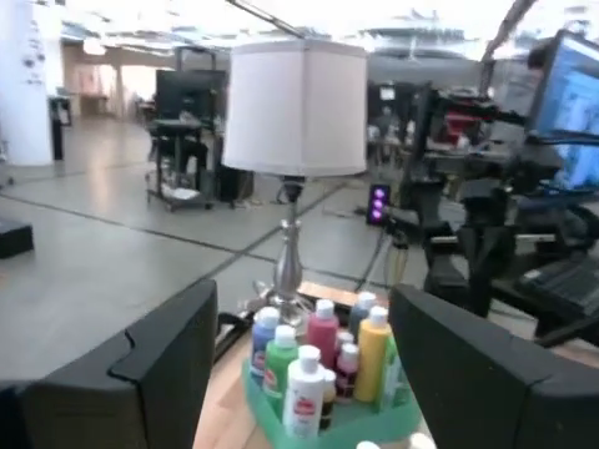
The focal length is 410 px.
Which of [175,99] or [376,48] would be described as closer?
[175,99]

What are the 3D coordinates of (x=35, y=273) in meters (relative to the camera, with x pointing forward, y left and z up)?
(2.298, 1.587, -0.296)

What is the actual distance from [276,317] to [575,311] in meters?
0.629

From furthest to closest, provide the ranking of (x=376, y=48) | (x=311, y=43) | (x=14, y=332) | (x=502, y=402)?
(x=376, y=48)
(x=14, y=332)
(x=311, y=43)
(x=502, y=402)

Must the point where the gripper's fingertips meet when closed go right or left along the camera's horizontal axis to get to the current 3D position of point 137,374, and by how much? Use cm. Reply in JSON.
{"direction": "left", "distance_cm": 2.6}

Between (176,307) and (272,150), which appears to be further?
(272,150)

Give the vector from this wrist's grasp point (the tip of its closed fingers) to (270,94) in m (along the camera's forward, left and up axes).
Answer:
(0.451, 0.043, 0.201)

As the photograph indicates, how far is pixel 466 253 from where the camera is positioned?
810mm

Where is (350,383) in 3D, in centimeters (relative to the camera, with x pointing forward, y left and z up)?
(60.0, -7.3, -23.4)

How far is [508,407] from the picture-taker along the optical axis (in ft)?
0.212

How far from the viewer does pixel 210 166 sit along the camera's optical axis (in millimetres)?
3782

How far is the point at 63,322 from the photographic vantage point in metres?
1.930

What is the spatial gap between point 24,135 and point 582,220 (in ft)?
15.309

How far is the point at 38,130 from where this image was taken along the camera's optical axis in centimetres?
401.0

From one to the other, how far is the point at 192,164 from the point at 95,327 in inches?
85.09

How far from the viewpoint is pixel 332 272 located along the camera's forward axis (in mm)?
2669

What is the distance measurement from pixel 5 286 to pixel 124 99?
3.768 meters

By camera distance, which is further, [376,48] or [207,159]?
[376,48]

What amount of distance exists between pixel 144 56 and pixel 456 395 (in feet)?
19.285

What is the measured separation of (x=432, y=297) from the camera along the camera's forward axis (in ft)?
0.318

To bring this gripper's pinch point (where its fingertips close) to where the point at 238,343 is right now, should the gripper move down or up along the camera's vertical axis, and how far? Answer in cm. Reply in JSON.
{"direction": "down", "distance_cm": 18.4}

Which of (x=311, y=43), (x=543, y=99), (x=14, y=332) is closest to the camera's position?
(x=311, y=43)

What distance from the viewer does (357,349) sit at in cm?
59.8

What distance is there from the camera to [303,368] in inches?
19.55

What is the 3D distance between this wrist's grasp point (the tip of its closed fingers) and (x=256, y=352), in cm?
50.1

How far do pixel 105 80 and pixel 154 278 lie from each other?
3.904 m

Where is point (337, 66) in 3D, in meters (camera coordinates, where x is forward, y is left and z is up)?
(0.561, -0.051, 0.217)
